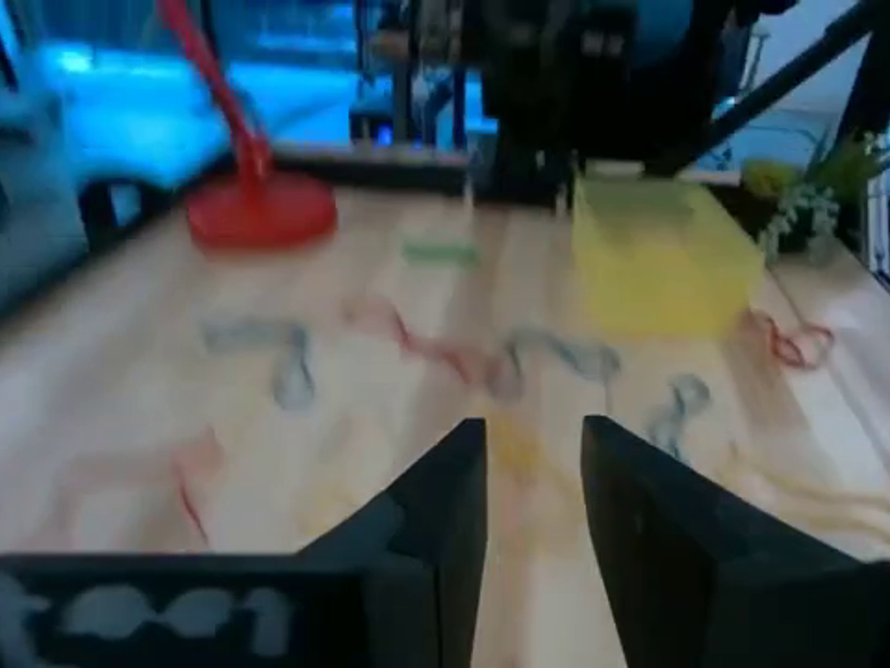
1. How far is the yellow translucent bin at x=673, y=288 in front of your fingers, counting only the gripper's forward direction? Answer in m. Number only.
0.351
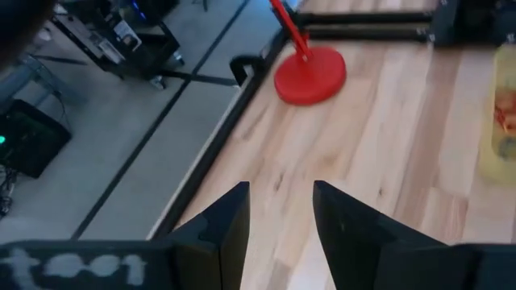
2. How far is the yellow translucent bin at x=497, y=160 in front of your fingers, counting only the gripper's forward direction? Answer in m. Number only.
0.225
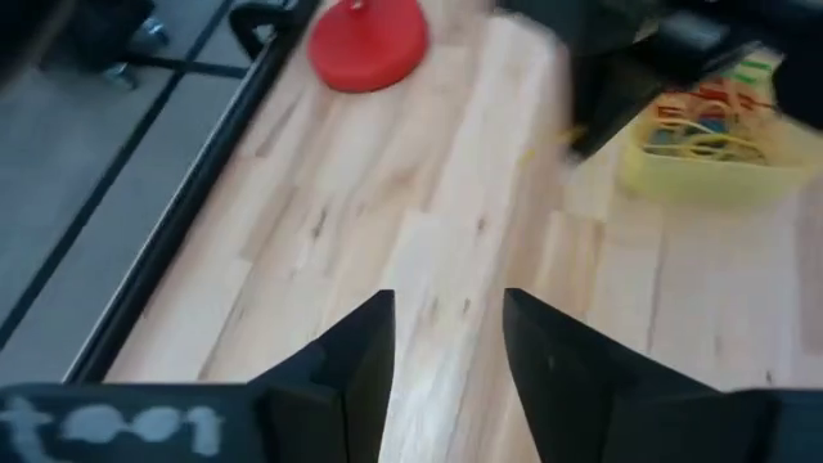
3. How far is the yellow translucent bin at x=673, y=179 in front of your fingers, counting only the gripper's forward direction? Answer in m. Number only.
0.223
